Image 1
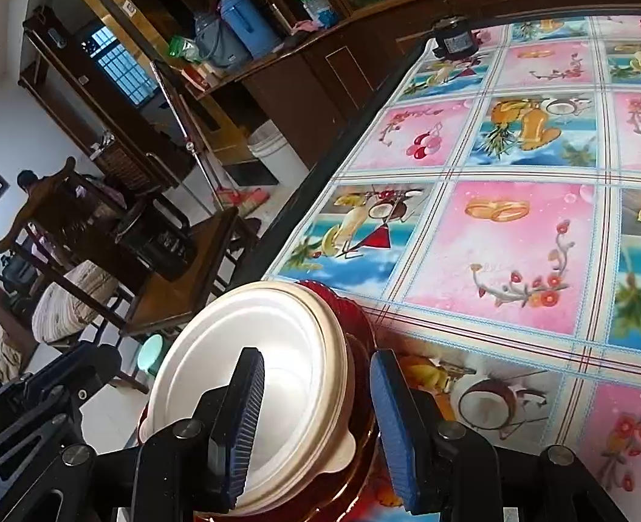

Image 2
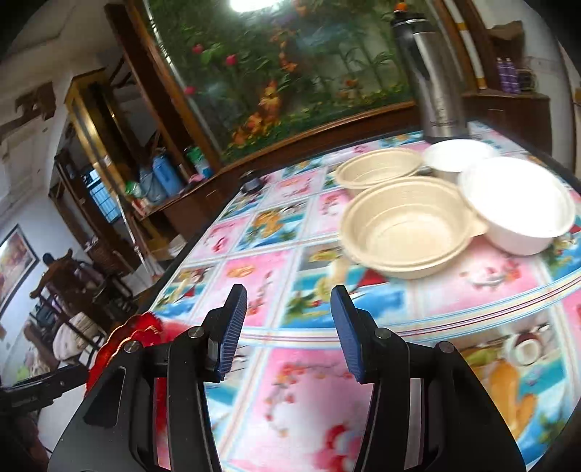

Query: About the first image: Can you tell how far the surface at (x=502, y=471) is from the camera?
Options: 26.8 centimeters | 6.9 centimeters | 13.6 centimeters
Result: 6.9 centimeters
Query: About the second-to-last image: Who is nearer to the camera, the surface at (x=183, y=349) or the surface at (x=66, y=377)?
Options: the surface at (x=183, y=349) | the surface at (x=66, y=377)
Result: the surface at (x=66, y=377)
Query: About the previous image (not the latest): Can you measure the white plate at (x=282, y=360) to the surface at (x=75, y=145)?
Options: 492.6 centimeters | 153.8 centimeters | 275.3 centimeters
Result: 492.6 centimeters
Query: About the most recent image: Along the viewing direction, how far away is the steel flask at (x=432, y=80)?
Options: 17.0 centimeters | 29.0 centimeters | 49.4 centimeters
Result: 29.0 centimeters
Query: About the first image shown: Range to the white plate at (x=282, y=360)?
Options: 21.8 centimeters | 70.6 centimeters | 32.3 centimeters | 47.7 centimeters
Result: 21.8 centimeters
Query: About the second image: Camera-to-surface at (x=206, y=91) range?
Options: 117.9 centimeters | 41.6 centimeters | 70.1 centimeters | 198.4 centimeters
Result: 117.9 centimeters
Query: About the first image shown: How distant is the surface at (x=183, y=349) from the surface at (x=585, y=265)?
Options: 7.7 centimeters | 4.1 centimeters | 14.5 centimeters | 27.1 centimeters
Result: 27.1 centimeters
